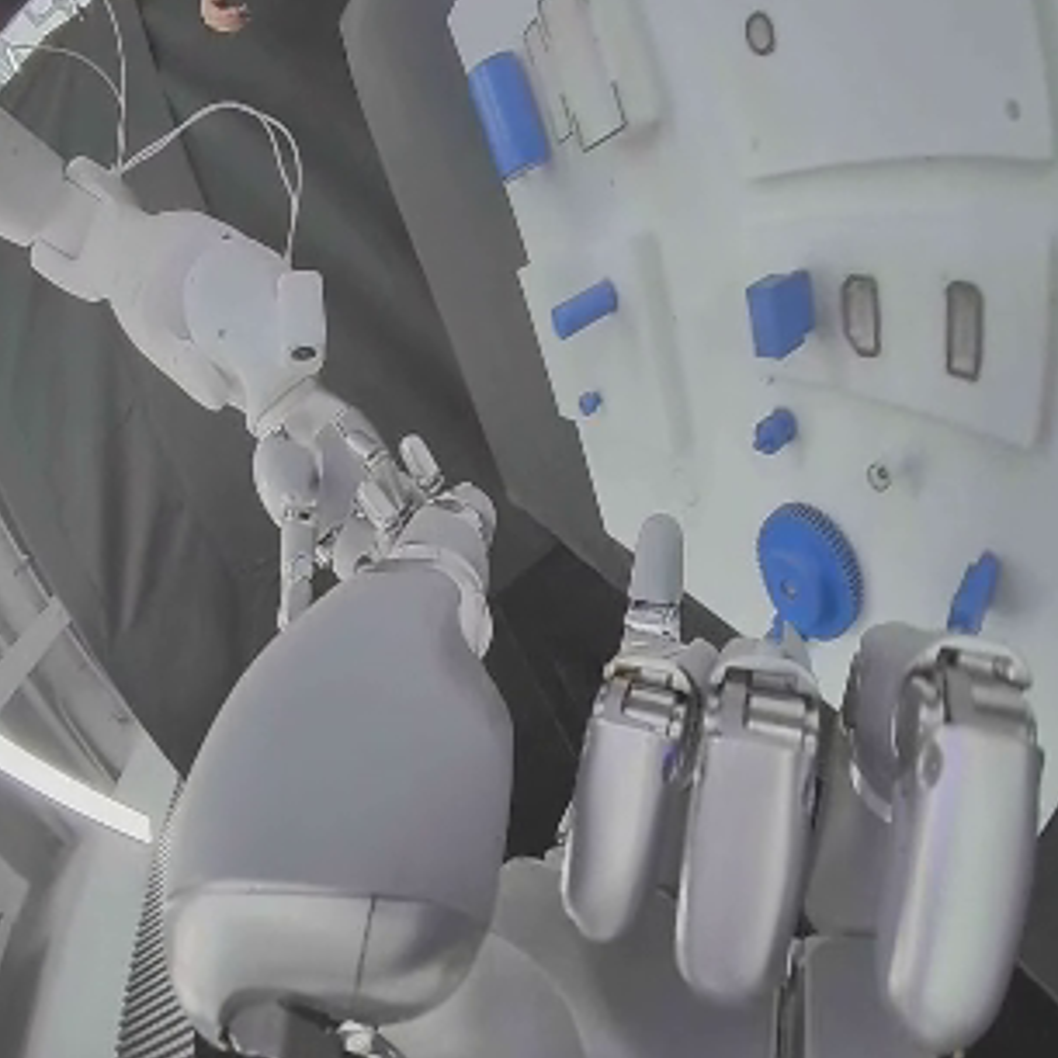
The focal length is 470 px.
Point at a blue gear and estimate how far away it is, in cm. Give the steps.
Location: (809, 574)
Edge pixels: (788, 504), (832, 636)
Span in the image = √((832 - 788)² + (636 - 504)²) = 139 px
Real span ≈ 5.9 cm
Depth = focal length × real span / span in the image = 470 × 5.9 / 139 = 19.9 cm
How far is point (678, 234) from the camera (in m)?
0.199
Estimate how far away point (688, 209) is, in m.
0.184
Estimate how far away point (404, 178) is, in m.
0.505
